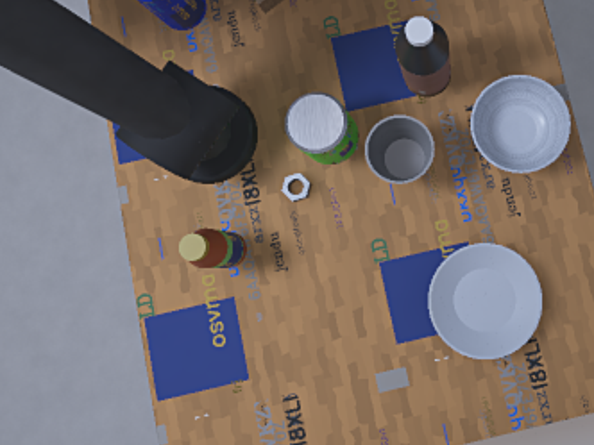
So how far away from us is the plate at (x=485, y=301) in this picture? Roughly is fine. Answer in a sentence. The camera is separated from the plate at (x=485, y=301) by 97 cm.
What distance separates the spot at pixel (x=99, y=172) from the camera? Roughly is fine. Answer in a sentence. In camera coordinates, the spot at pixel (x=99, y=172) has a depth of 206 cm.
Between the spot at pixel (x=331, y=156) and the spot at pixel (x=170, y=109), how far is it? Roughly is fine. Answer in a sentence. The spot at pixel (x=170, y=109) and the spot at pixel (x=331, y=156) are 20 cm apart.
Say the depth of the bottle at (x=424, y=56). Roughly is fine. Answer in a sentence. In camera coordinates, the bottle at (x=424, y=56) has a depth of 84 cm.
Is the spot at pixel (x=405, y=67) more than 40 cm from where the picture was taken? Return a boolean. true
Give me the range from the camera to the spot at pixel (x=170, y=109). Roughly is fine. Answer in a sentence. From the lens, the spot at pixel (x=170, y=109) is about 87 cm away.
Report the depth value at the spot at pixel (x=371, y=154). Roughly is fine. Answer in a sentence. In camera coordinates, the spot at pixel (x=371, y=154) has a depth of 94 cm.
